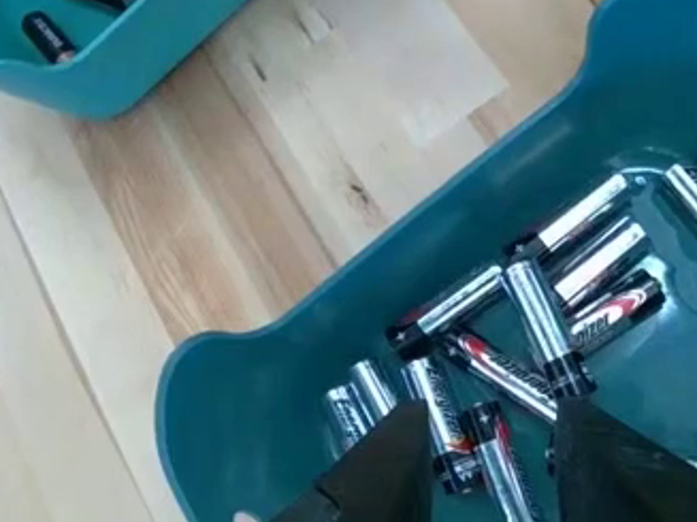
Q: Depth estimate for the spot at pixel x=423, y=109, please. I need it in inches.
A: The spot at pixel x=423, y=109 has a depth from the camera of 11.2 inches.
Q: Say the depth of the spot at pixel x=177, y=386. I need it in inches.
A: The z-distance from the camera to the spot at pixel x=177, y=386 is 8.1 inches.
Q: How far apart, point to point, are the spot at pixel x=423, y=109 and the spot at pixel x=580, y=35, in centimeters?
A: The straight-line distance between the spot at pixel x=423, y=109 and the spot at pixel x=580, y=35 is 6.7 centimeters.
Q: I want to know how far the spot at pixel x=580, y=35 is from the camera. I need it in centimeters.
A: The z-distance from the camera to the spot at pixel x=580, y=35 is 26.6 centimeters.
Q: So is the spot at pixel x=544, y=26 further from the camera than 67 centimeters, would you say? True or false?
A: False
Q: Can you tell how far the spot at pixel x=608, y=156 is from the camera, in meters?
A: The depth of the spot at pixel x=608, y=156 is 0.238 meters.
